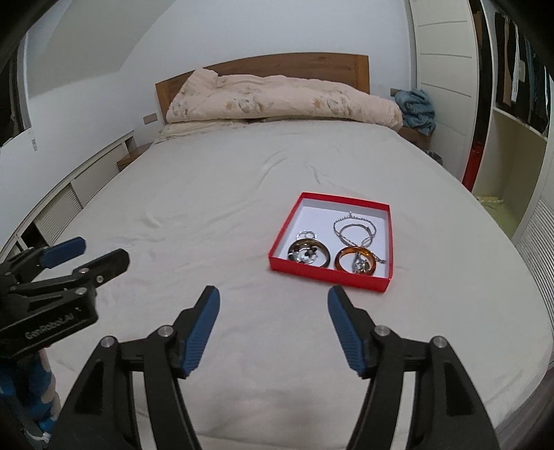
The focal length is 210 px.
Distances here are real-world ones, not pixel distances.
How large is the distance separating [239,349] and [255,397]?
0.244 ft

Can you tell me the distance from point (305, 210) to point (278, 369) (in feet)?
1.14

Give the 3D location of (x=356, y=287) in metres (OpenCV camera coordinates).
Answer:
(0.131, 0.087, 0.315)

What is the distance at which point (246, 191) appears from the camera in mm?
586

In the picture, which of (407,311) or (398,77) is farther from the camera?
(398,77)

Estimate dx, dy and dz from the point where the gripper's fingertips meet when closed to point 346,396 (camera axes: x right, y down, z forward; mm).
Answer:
(89, 168, 68)

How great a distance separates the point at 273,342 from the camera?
0.887 feet

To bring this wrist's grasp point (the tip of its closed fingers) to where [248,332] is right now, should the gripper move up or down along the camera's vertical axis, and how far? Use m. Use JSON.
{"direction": "down", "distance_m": 0.108}

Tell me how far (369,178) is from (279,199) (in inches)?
11.51

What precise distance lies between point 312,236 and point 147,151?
1.41 m

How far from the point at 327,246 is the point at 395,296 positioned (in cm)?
16.1

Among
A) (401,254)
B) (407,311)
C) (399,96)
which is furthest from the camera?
(399,96)

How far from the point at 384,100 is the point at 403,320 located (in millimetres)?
1394

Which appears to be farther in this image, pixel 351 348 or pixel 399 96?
pixel 399 96

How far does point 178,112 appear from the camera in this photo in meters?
1.24

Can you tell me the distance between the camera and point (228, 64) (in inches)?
50.44

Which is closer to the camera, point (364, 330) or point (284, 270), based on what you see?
point (364, 330)

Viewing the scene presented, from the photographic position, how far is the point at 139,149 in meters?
1.68

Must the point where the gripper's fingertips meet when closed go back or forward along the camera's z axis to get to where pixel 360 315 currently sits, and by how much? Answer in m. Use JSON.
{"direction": "back", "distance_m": 0.042}

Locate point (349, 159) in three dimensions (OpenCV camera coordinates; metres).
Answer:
(0.271, -0.264, 0.699)

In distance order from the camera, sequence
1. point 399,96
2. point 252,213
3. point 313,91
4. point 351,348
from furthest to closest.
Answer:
point 399,96 → point 313,91 → point 252,213 → point 351,348

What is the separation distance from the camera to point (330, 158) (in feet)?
2.33

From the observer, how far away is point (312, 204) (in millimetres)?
485

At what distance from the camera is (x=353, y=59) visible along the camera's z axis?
1.18 metres

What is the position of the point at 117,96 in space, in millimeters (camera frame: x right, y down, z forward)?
(-1514, -1319, 1311)

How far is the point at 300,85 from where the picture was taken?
1234mm

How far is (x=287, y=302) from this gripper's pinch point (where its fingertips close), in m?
0.20
